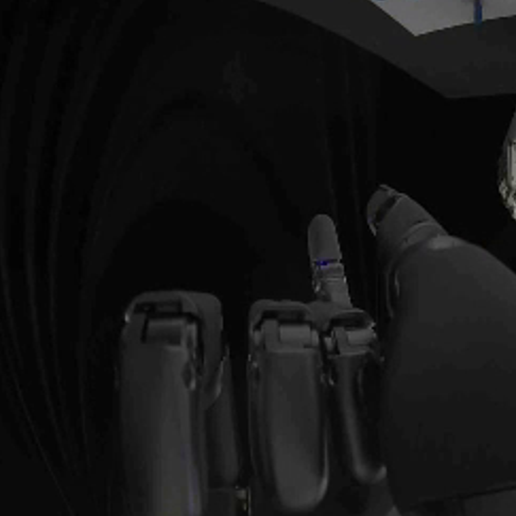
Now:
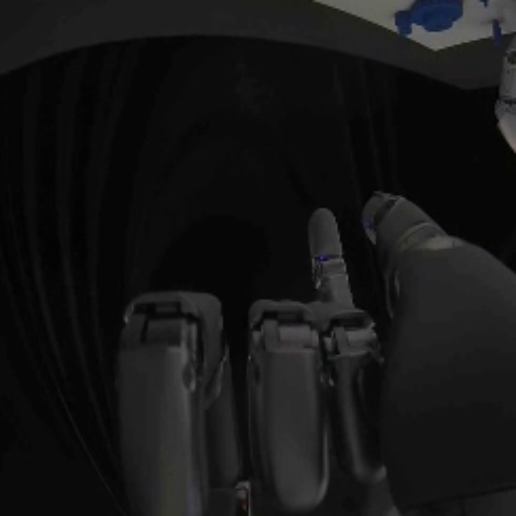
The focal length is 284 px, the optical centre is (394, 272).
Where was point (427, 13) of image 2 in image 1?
out of view
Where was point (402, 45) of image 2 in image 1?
[381, 23]
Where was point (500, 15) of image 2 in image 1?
out of view
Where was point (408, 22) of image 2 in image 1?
out of view
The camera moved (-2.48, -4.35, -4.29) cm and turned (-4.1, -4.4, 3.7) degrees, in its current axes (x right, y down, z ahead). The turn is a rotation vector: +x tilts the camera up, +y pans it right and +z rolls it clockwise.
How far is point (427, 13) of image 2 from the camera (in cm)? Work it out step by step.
Match in image 1: out of view, so can't triangulate
Depth by eye ≈ 26.4 cm
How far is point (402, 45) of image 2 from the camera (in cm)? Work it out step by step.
Match in image 1: (381, 23)
Lens distortion: too large to triangulate
Depth by eye ≈ 39.9 cm
